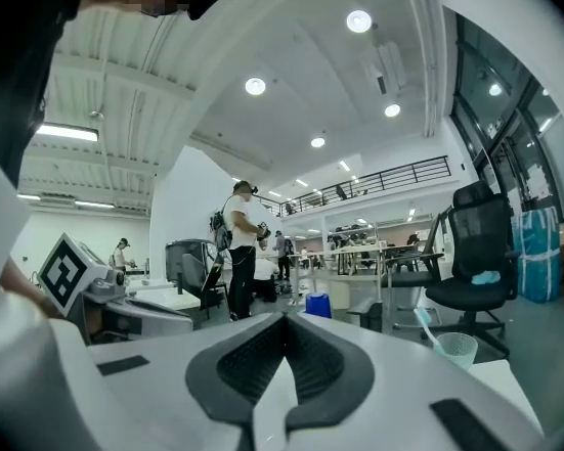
- Looking at this photo, what's the depth of pixel (423, 184)? In feet, please.
= 12.3
- Would the bottle at (318, 304) be farther from the viewpoint than pixel (212, 335)? Reply YES or NO.
= YES
- How far from the camera would you say pixel (345, 224) is? In feet, please.
= 21.0
- Pixel (220, 152) or pixel (203, 163): which one is nearer the camera?
= pixel (203, 163)
- How far is pixel (212, 335) from the bottle at (318, 304)? In feet, please.
= 0.9
- Would pixel (431, 268) be farther from the viewpoint than pixel (296, 216)? Reply YES or NO.
= NO
- Give an estimate of the distance between pixel (431, 268) and pixel (345, 224). In feet, please.
= 18.7
